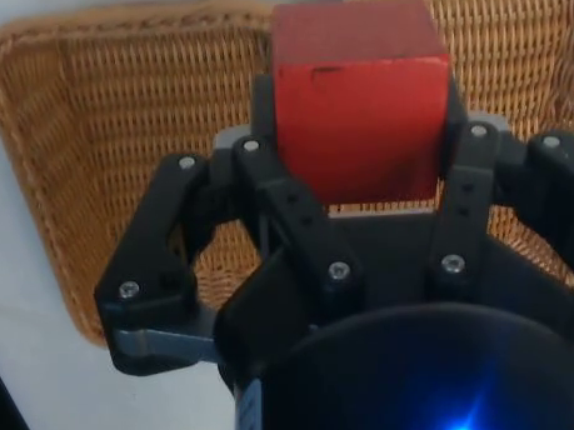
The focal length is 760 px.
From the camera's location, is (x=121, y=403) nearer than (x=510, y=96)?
No

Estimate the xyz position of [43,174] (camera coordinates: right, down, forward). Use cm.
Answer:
(-16.1, -2.7, 49.7)

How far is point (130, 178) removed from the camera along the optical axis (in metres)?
0.562

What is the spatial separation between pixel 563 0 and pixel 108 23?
27.9 cm

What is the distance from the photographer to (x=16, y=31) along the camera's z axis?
1.358ft

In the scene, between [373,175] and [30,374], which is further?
[30,374]

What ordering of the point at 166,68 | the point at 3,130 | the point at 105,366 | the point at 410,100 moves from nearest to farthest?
1. the point at 410,100
2. the point at 3,130
3. the point at 166,68
4. the point at 105,366

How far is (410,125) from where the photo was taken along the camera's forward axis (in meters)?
0.187

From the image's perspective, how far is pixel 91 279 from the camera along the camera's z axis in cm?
58.3

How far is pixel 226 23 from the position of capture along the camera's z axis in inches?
16.51

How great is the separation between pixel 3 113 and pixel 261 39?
168 mm

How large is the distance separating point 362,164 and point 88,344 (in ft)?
1.861

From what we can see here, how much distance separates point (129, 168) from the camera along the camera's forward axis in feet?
1.823

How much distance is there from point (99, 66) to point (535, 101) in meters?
0.298

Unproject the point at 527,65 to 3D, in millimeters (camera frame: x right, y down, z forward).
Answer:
(159, -99, 511)

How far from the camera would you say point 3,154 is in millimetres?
550

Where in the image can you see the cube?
[357, 95]

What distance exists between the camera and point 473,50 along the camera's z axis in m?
0.502
